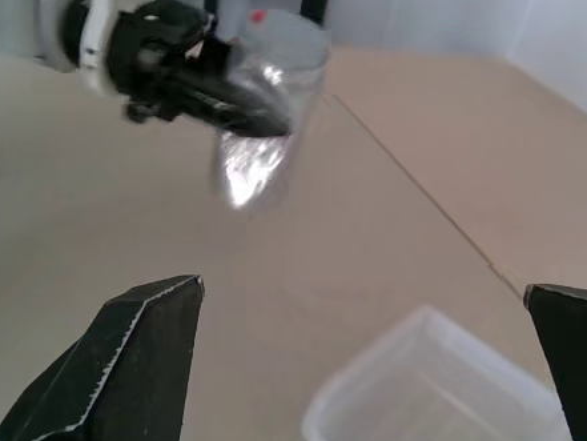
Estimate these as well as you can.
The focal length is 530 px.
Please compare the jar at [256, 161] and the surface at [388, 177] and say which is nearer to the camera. jar at [256, 161]
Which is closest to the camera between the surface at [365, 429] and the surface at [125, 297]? surface at [125, 297]
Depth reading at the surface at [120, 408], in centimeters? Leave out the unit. 6.5
